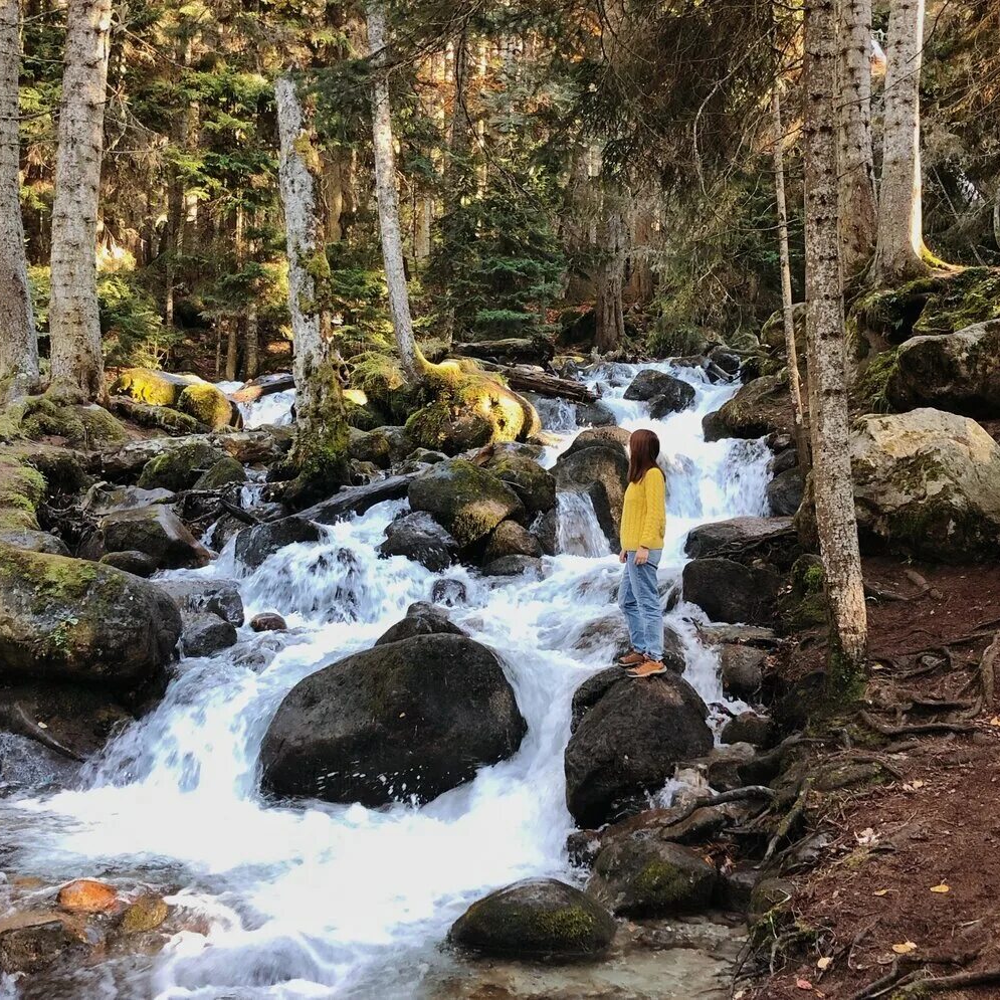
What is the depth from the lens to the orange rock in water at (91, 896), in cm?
554.3
